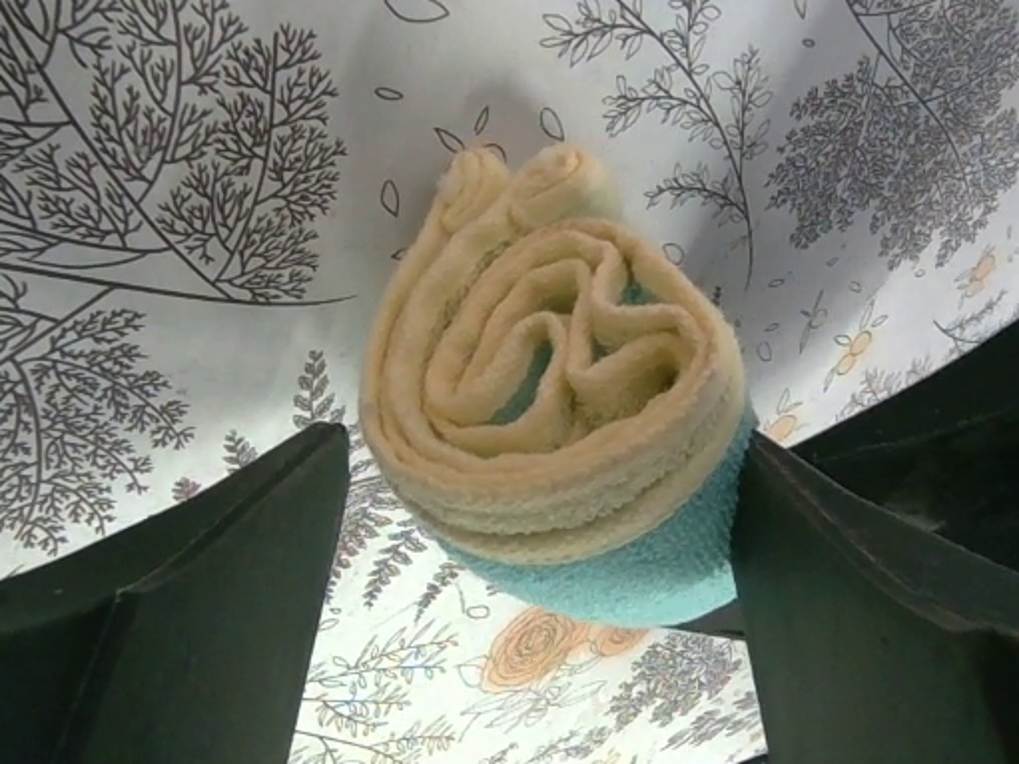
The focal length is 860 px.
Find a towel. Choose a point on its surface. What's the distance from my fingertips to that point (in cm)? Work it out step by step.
Where the fingertips would meet: pixel (531, 440), depth ≈ 14.9 cm
Towel: pixel (557, 417), depth ≈ 12.0 cm
Ahead = object depth − fingertip depth = 12.0 − 14.9 = -2.9 cm
Right of the fingertips ≈ 0.4 cm
Down from the fingertips ≈ -0.7 cm
Straight-line distance = √(ahead² + right² + down²) = √((-2.9)² + 0.4² + (-0.7)²) = 3.0 cm
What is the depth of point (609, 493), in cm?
11.6
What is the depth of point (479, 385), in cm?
12.4
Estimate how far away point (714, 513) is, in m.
0.13
